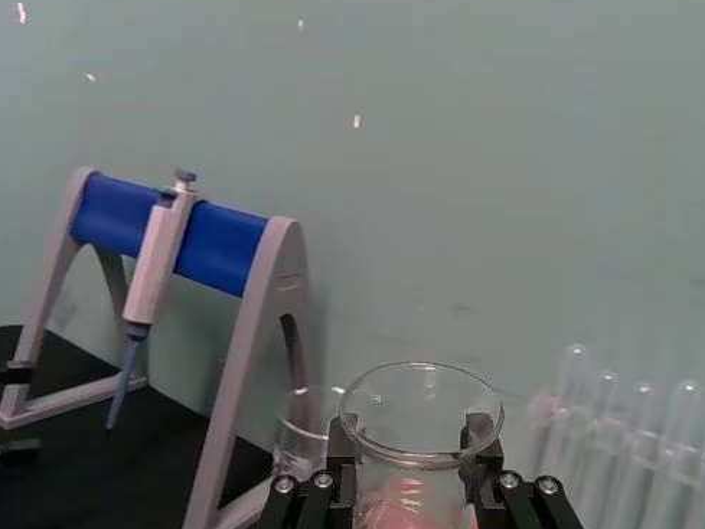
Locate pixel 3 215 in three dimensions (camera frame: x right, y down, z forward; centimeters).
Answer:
(-53.9, -7.6, 90.4)

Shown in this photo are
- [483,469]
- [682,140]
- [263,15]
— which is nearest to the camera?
[483,469]

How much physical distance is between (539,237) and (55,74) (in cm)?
69.5

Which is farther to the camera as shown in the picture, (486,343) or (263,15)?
(263,15)

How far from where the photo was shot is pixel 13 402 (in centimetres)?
59.2

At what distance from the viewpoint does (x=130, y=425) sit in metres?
0.633

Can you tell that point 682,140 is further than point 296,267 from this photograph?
No

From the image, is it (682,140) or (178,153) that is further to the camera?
(178,153)

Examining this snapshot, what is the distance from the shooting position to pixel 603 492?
1.340 ft

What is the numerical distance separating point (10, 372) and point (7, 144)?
22.33 inches

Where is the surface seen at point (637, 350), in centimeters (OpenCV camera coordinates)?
(20.2, 6.1, 38.9)

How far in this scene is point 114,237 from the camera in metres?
0.560

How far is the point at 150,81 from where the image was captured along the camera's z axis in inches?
26.45

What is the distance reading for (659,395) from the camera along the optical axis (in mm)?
384

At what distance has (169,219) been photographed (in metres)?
0.489

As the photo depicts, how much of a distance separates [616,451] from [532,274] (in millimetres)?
142

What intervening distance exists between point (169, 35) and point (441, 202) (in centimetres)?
39.0

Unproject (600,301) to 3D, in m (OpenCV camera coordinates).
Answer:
(0.180, 0.027, 0.401)

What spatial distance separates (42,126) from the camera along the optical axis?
81.6cm

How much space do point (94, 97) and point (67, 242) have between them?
0.793 ft

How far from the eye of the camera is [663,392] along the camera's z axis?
38.2cm

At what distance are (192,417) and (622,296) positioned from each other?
48.9cm

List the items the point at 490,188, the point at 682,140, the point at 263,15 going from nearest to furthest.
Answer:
1. the point at 682,140
2. the point at 490,188
3. the point at 263,15
